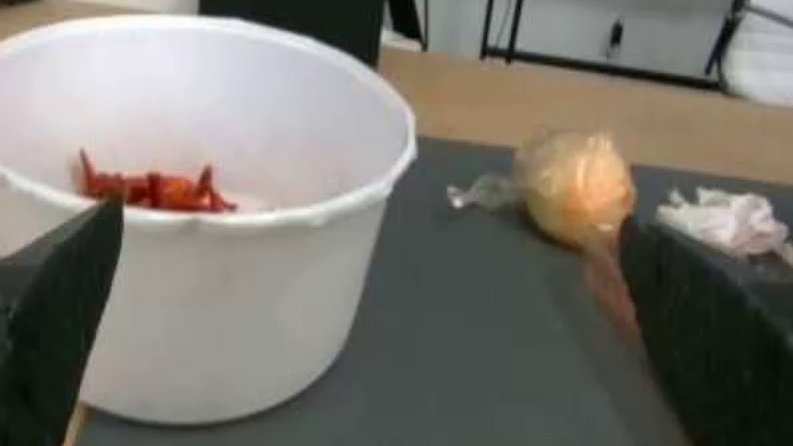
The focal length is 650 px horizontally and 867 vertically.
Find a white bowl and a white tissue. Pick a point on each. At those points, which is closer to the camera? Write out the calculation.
White bowl: at (228, 314), depth: about 27.4 cm
White tissue: at (739, 224), depth: about 47.7 cm
Depths: 27.4 < 47.7
Closer to the camera: white bowl
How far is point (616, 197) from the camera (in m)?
0.456
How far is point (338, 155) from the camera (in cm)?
39.5
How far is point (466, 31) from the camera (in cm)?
316.2
